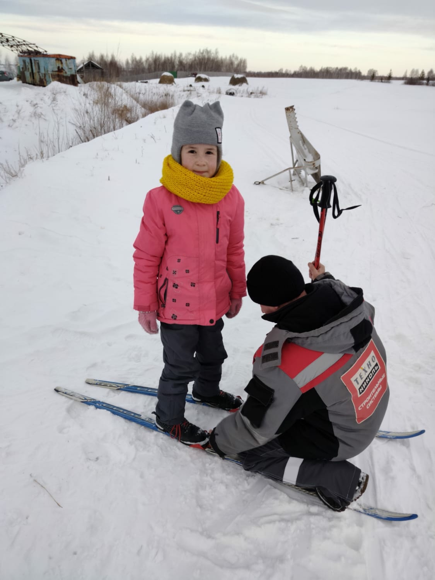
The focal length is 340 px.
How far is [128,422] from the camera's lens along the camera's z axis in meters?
2.18

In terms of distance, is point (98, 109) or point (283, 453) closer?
point (283, 453)

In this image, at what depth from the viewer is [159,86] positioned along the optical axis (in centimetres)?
2392

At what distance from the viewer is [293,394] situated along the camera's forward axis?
4.94ft

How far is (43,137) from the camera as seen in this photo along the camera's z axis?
873 centimetres

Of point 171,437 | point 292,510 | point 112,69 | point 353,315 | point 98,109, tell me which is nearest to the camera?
point 353,315

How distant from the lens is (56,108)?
476 inches

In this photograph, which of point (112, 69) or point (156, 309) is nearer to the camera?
point (156, 309)

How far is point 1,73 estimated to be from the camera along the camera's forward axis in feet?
86.3

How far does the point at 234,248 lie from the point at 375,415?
1137 millimetres

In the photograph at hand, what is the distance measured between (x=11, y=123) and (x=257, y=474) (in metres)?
13.6

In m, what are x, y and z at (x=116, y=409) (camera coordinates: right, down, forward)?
(-0.65, 0.77, 2.23)

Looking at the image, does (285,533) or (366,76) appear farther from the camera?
(366,76)

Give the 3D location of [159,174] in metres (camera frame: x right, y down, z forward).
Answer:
(-1.01, -2.02, 6.04)

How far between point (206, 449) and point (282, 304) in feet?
3.47

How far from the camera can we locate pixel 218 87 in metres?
28.4

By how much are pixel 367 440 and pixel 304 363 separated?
0.55m

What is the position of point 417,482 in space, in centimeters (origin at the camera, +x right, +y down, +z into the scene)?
(111, 107, 191)

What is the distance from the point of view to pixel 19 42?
18.8 m

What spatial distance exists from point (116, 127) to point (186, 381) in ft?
32.1

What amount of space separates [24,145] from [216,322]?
11156mm

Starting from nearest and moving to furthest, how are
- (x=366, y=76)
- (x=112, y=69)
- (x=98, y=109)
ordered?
(x=98, y=109)
(x=112, y=69)
(x=366, y=76)

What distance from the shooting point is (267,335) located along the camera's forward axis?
1671mm
